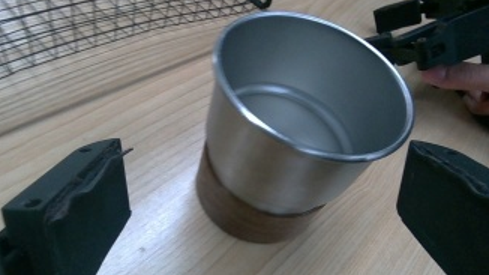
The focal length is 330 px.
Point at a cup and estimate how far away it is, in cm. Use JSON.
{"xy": [305, 122], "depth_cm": 16.2}
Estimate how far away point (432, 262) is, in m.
0.185
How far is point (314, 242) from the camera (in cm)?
17.5
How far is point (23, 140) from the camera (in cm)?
17.0
